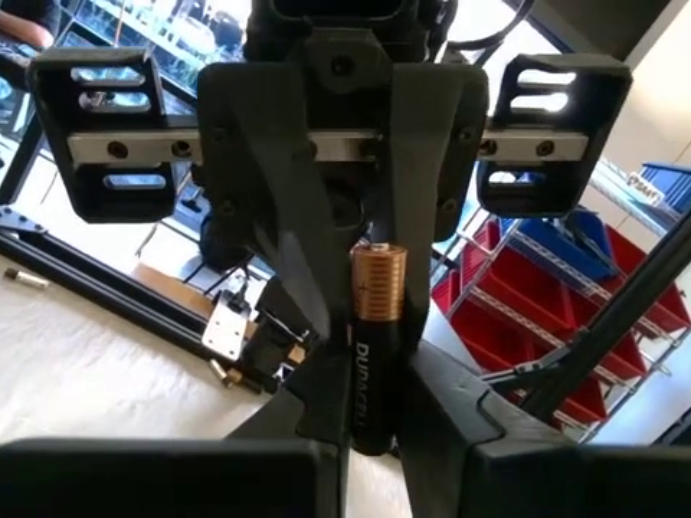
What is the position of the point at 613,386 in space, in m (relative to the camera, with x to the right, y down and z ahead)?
(1.488, 0.709, 2.664)

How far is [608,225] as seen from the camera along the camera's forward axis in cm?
249.5

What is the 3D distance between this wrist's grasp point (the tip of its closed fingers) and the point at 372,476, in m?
0.52

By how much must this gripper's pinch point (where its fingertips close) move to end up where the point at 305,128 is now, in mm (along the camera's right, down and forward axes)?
(-13, -53, 9)

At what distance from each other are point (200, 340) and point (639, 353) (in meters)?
2.73

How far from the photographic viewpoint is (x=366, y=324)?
89mm

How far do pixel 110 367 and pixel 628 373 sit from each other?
2.76m

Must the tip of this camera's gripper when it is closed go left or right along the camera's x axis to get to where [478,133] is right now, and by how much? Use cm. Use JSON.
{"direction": "right", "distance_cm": 3.6}

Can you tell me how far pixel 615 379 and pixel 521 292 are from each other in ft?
2.82

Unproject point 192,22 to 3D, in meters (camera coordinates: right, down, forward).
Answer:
(-0.943, -1.454, 2.809)

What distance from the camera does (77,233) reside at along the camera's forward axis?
2.053 ft

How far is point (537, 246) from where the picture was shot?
7.243ft

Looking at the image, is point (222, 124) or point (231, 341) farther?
point (231, 341)

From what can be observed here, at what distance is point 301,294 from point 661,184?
105.96 inches

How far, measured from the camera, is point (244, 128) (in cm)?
12.0

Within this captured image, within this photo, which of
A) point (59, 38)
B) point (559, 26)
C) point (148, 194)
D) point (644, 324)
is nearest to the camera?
point (148, 194)

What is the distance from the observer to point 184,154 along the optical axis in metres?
0.15

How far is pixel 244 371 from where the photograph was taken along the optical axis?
58.2 centimetres

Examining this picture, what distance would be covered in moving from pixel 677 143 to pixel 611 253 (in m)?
1.23

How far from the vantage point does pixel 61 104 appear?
0.434ft

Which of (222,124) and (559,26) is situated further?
(559,26)

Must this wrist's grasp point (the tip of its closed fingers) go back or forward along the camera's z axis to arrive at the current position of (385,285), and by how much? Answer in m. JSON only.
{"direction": "back", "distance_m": 0.023}

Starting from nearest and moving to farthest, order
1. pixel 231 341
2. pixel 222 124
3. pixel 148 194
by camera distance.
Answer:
1. pixel 222 124
2. pixel 148 194
3. pixel 231 341

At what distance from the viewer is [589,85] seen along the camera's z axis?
156mm

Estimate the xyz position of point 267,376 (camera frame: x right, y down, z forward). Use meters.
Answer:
(-0.101, 0.150, 0.590)

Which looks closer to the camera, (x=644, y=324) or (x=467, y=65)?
(x=467, y=65)

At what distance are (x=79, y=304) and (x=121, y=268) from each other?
0.11 meters
